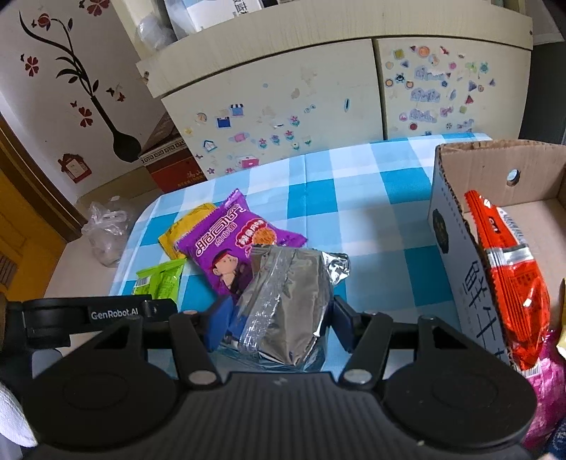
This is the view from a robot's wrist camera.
> Tell me if the cardboard box at (x=446, y=226) is nearer to the camera than 10 cm. Write 1 for yes and 0 for no.
0
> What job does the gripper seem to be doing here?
It seems to be picking up or setting down a shiny packet among other packets on the cloth.
> Looking at this photo, what's the depth of the silver packet at (x=287, y=304)?
Approximately 12.4 cm.
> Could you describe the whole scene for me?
A black gripper reaches over a surface covered with a blue and white checked cloth, where silver, purple, yellow and green packets lie together. An open cardboard box holding red and pink packets stands on the right. Behind the cloth is a cream panel dotted with small stickers, and a wall with dark plant decals is at the left.
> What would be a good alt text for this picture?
A black gripper at a shiny silver packet on a checked cloth, beside an open box of colourful packets.
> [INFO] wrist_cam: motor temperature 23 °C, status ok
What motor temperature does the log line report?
The log line reports a motor temperature of 23 °C.
